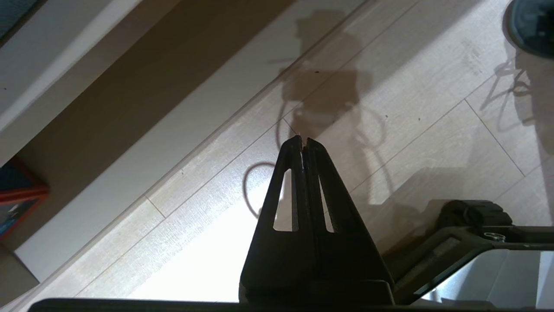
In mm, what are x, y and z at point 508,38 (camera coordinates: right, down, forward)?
(430, -224, 518)

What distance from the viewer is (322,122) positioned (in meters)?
0.54

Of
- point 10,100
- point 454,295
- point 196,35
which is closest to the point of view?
point 10,100

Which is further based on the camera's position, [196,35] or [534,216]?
[534,216]

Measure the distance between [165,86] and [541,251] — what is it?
0.54 m

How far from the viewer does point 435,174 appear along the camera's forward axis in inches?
21.46

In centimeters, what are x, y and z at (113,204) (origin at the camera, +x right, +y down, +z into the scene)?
(-28.4, 7.9, 48.3)

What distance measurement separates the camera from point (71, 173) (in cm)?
47.7

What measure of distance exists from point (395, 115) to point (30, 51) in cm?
53.5

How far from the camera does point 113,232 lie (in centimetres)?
56.4

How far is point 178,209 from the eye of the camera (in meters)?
0.56

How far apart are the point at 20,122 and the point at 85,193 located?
43.0 centimetres

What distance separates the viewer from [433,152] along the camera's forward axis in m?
0.54

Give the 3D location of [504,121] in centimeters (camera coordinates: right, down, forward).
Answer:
(43.4, -7.2, 53.3)

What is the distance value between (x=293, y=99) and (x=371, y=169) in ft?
0.66

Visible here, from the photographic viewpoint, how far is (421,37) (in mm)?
520

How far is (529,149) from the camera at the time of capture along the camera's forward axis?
0.54 metres

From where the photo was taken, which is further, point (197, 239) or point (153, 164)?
point (197, 239)

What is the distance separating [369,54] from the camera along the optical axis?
52.4 cm

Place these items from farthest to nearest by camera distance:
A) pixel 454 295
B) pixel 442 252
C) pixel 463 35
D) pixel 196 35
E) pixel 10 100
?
pixel 463 35, pixel 196 35, pixel 442 252, pixel 454 295, pixel 10 100

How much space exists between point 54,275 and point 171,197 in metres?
0.29

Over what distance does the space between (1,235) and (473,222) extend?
0.79m

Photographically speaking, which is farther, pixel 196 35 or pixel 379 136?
pixel 379 136
